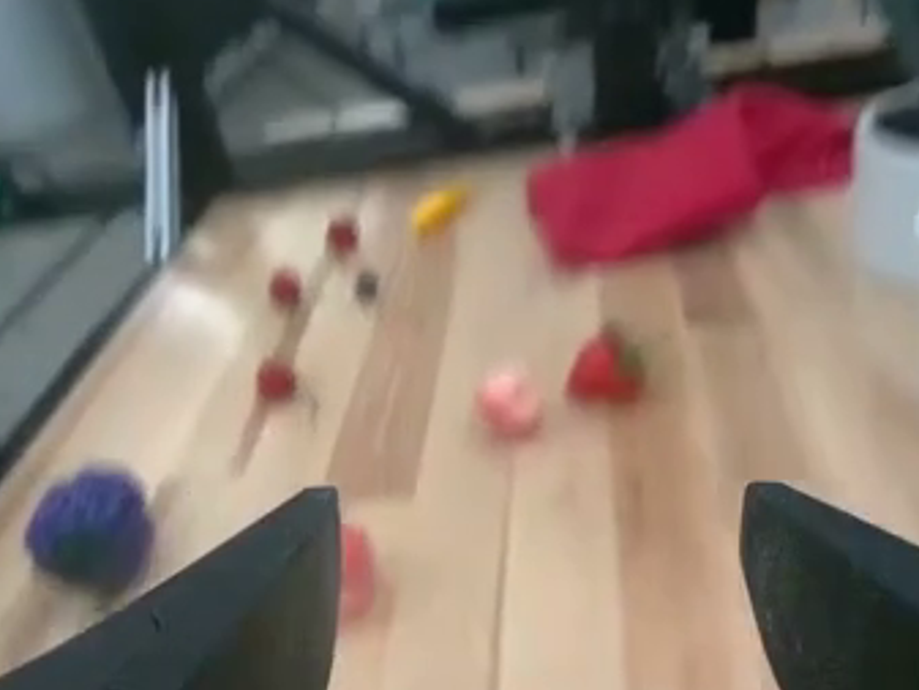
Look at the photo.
What distance separates the strawberry @ (604, 377) from the camera? Tell me briefly.
=> About 16.5 inches.
Is the strawberry @ (604, 377)'s width under 0.68 inches?
=> no
